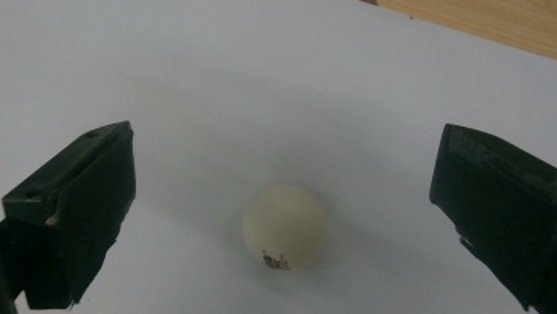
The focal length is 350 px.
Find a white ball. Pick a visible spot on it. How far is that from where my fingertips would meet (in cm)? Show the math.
Where the fingertips would meet: at (275, 141), depth ≈ 11.2 cm
White ball: at (284, 221), depth ≈ 15.7 cm
Ahead = object depth − fingertip depth = 15.7 − 11.2 = 4.5 cm
Right of the fingertips ≈ 0.8 cm
Down from the fingertips ≈ 3.9 cm
Distance = √(ahead² + right² + down²) = √(4.5² + 0.8² + 3.9²) = 6.0 cm
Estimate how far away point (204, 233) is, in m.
0.191
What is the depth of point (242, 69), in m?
0.237
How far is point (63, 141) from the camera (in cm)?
21.5
